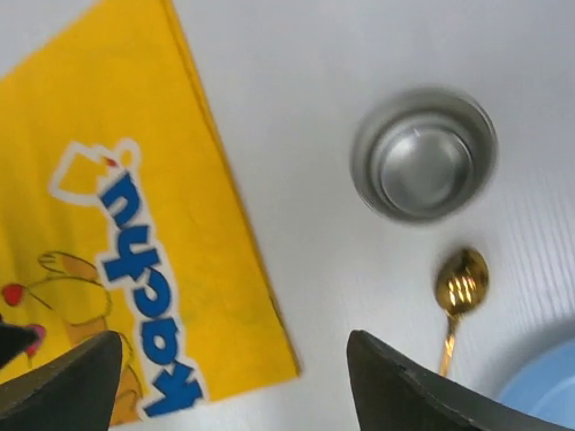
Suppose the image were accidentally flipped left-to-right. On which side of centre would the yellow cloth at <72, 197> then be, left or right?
right
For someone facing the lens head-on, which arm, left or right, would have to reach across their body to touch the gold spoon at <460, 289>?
right
